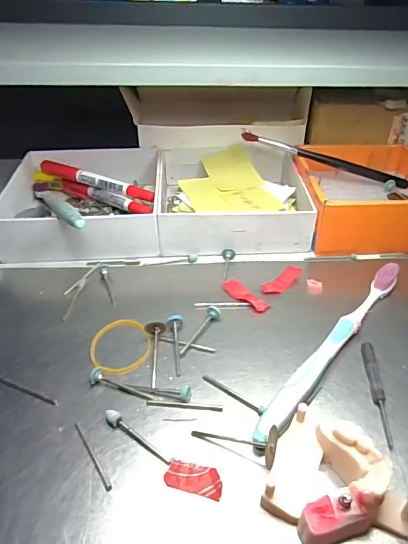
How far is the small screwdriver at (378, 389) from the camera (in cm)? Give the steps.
Edge pixels: (365, 342), (391, 451)
True size across the line of sight ~ 6.7 cm
Apparent size = sqrt((391 - 365)**2 + (451 - 342)**2) = 112 px
Focal length ~ 430 px
Distance = focal length * true size / apparent size = 430 * 6.7 / 112 = 25.7 cm
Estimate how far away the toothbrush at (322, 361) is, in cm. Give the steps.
Edge pixels: (394, 262), (257, 442)
True size across the line of sight ~ 14.8 cm
Apparent size = sqrt((394 - 257)**2 + (442 - 262)**2) = 226 px
Distance = focal length * true size / apparent size = 430 * 14.8 / 226 = 28.2 cm
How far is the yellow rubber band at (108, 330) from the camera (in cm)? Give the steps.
Edge pixels: (89, 348), (151, 348)
True size across the line of sight ~ 4.1 cm
Apparent size = 151 - 89 = 62 px
Distance = focal length * true size / apparent size = 430 * 4.1 / 62 = 28.4 cm
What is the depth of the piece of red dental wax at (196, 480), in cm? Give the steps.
Edge pixels: (163, 475), (222, 493)
True size across the line of sight ~ 3.0 cm
Apparent size = sqrt((222 - 163)**2 + (493 - 475)**2) = 62 px
Distance = focal length * true size / apparent size = 430 * 3.0 / 62 = 20.8 cm
